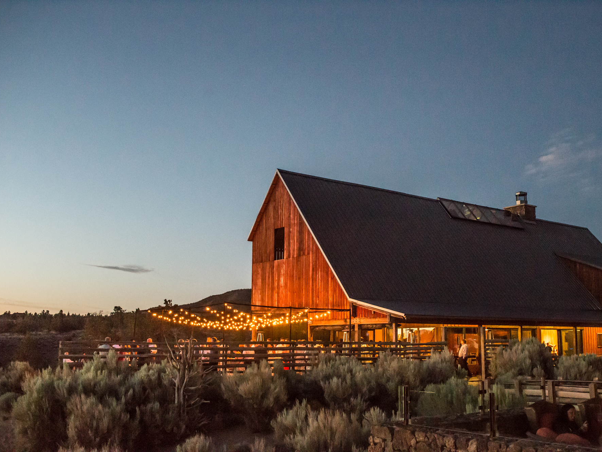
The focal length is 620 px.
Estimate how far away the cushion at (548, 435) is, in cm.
866.4
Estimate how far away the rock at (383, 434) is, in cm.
940.6
